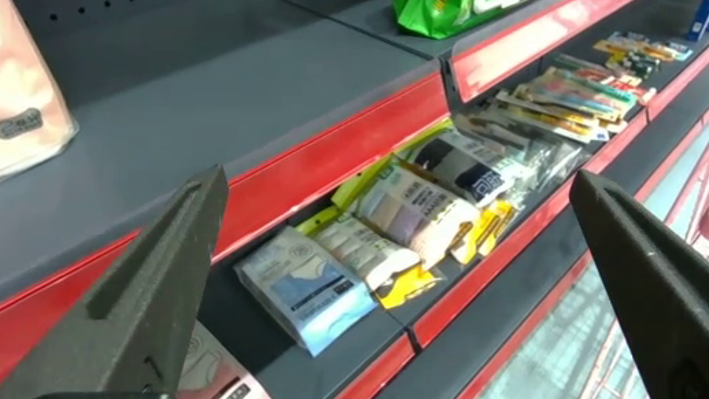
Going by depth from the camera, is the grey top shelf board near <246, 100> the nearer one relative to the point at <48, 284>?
no

